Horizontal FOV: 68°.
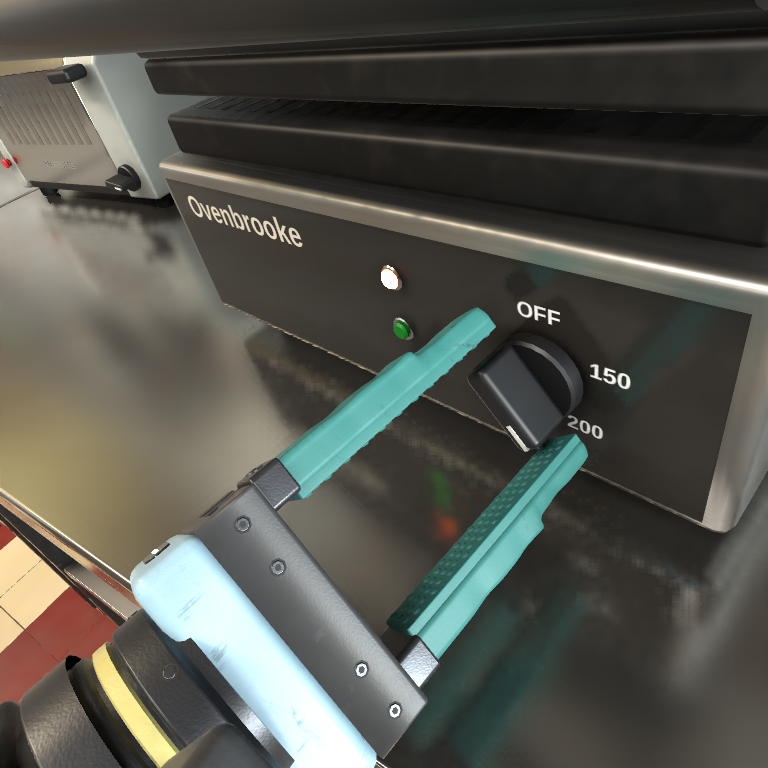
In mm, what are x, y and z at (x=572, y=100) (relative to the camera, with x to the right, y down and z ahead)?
(59, -89, 179)

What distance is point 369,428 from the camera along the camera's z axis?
0.614ft

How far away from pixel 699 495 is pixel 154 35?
236 millimetres

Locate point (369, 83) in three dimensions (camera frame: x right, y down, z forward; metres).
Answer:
(-0.006, -0.122, 0.233)

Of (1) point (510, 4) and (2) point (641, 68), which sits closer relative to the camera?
(1) point (510, 4)

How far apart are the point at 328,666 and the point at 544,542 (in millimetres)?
139

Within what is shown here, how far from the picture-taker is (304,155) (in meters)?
0.29

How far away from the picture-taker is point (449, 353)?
0.678 feet

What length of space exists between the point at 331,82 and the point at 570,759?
0.28 m

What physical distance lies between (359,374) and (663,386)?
21.8 cm

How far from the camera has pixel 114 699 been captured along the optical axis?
131 millimetres

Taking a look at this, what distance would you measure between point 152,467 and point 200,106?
23.2 centimetres

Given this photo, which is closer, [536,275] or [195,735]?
[195,735]

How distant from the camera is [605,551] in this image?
0.25 metres

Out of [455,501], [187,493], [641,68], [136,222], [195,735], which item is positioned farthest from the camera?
[136,222]

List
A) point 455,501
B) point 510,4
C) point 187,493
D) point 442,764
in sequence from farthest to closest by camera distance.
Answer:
point 187,493
point 455,501
point 442,764
point 510,4

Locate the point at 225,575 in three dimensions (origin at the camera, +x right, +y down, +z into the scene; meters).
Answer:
(-0.041, 0.050, 0.149)

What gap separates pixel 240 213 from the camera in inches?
13.50

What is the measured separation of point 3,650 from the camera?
4.374ft

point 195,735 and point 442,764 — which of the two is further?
point 442,764

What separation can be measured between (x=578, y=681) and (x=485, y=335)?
0.442 feet

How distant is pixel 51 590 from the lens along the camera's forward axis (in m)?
1.44

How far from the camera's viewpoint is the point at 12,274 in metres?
0.67
